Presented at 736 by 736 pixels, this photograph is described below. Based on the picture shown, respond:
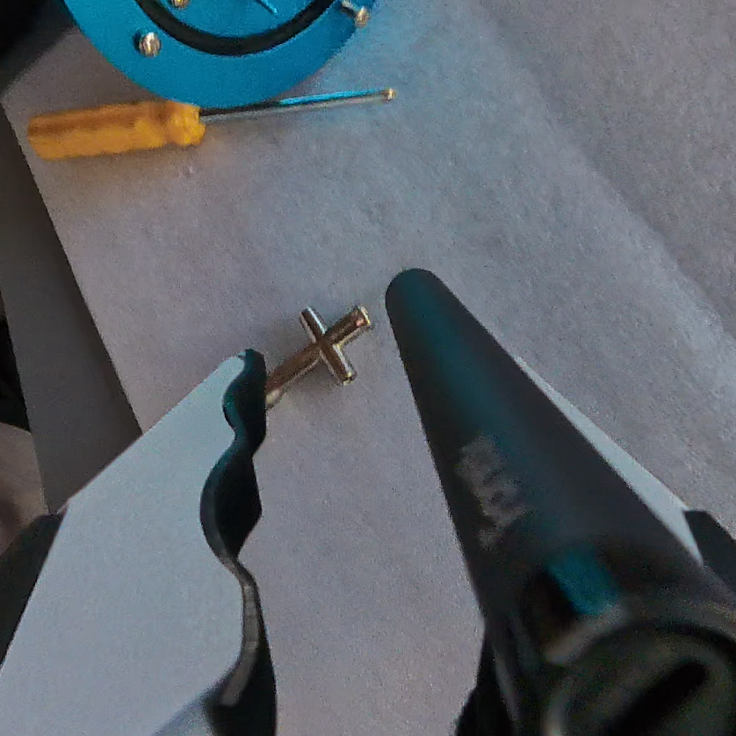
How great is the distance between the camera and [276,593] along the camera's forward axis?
0.220 m

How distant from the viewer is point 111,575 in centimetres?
8.3

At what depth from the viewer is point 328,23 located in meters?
0.236

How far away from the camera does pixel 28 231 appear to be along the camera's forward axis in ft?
0.975

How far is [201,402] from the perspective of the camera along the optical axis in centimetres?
11.7

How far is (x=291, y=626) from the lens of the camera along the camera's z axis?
0.707 feet
